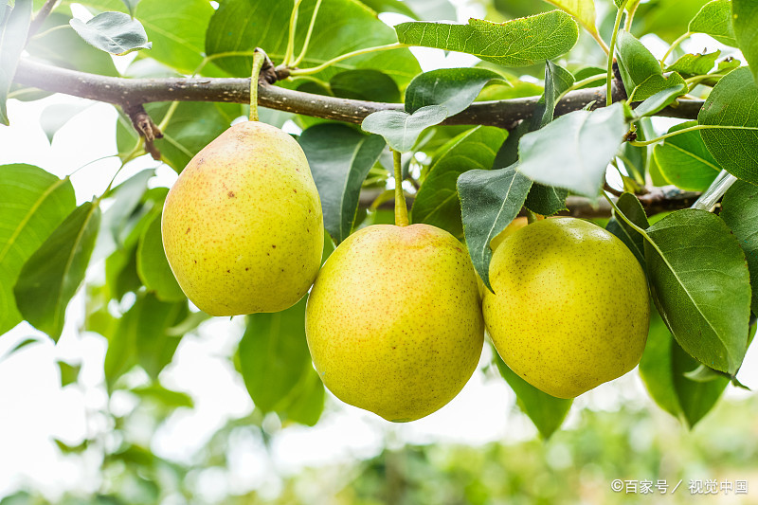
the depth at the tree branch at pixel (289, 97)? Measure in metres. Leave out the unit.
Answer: 0.404
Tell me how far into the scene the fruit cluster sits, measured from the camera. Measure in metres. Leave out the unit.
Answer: 0.333
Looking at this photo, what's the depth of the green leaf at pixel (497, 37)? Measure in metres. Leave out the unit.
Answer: 0.358
